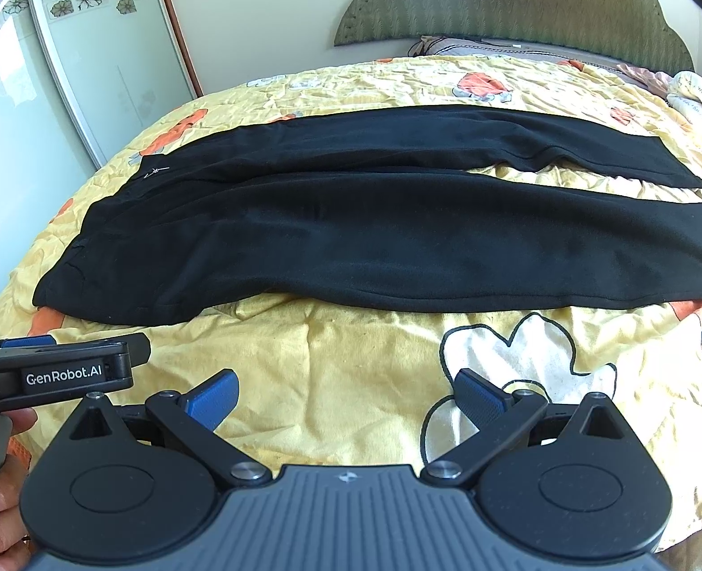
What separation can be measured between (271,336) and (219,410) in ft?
0.266

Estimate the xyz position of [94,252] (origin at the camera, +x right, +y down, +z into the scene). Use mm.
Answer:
(-280, -39, 286)

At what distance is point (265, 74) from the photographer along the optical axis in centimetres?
135.3

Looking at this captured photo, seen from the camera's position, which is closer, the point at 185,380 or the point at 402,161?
the point at 185,380

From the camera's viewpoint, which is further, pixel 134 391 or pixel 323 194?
pixel 323 194

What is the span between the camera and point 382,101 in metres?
0.453

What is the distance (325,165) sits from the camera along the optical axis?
0.306m

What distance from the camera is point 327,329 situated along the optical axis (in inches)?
7.27

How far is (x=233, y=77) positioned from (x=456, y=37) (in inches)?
41.91

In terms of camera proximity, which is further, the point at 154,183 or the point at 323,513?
the point at 154,183

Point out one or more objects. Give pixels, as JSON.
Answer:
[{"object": "green padded headboard", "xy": [529, 17]}]

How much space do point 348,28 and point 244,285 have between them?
4.825 feet

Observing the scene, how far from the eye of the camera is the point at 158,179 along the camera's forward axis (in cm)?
38.1

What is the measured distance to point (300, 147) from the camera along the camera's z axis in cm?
33.3

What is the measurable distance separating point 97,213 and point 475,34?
1550 millimetres

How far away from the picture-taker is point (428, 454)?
0.439 feet

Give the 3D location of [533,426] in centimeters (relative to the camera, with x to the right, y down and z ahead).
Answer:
(4.7, 3.6, 7.1)

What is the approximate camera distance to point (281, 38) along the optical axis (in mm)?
1210
